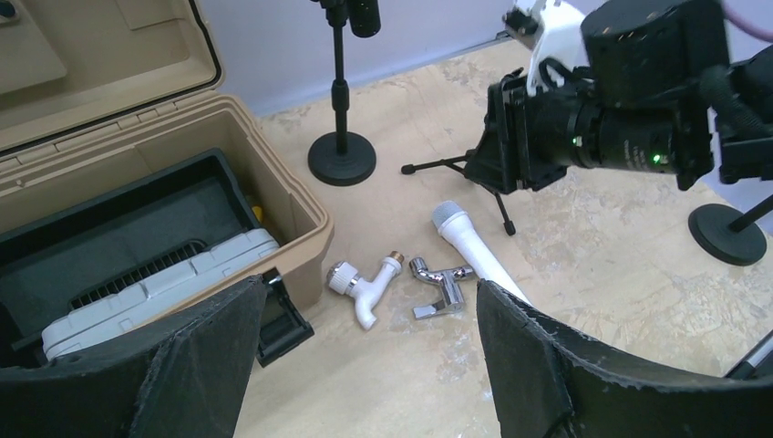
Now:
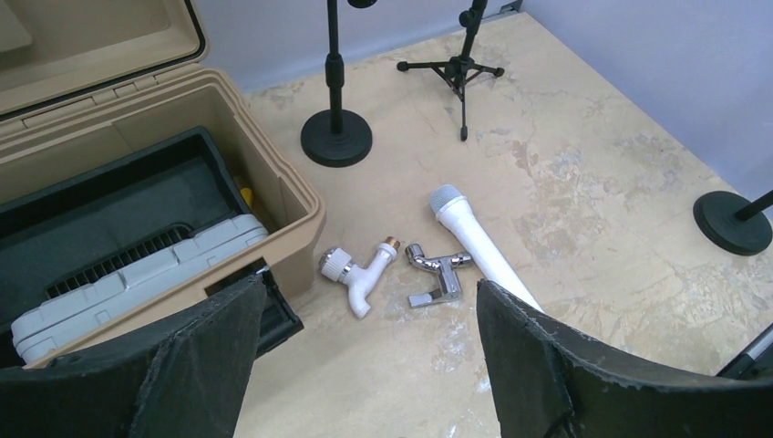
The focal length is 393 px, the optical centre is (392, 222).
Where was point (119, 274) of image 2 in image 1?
[141, 285]
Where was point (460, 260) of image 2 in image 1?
[463, 273]
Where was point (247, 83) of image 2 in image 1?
[257, 108]
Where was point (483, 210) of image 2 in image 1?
[484, 225]
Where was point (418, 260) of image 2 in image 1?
[422, 273]
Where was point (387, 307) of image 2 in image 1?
[393, 318]
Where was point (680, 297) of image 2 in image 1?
[678, 307]
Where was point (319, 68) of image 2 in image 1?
[325, 94]
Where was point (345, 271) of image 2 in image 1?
[351, 284]
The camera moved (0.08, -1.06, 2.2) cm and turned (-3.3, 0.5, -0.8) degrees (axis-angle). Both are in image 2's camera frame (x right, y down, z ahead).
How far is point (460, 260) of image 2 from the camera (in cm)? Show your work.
Same point in image 1: (463, 273)
Lens distortion: small
Without the rotation = (463, 273) rotated by (3.3, -0.5, 0.8) degrees = (459, 251)
Parallax in y = 251 - 260 = -9 px, too small to triangulate
Estimated depth: about 50.6 cm
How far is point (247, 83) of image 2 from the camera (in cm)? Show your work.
Same point in image 1: (257, 108)
Lens distortion: small
Without the rotation = (257, 108) rotated by (3.3, -0.5, 0.8) degrees = (252, 81)
Parallax in x = 252 - 247 = 5 px, too small to triangulate
Estimated depth: about 66.0 cm
